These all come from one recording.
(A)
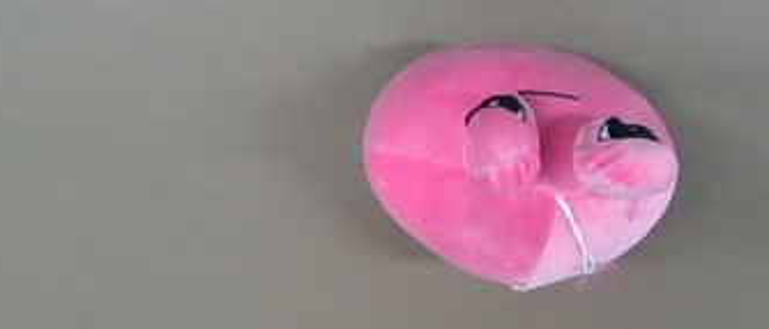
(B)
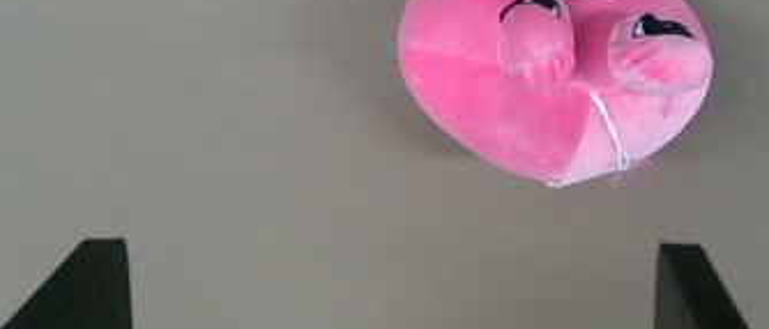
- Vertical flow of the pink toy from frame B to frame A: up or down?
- down
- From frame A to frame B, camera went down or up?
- down
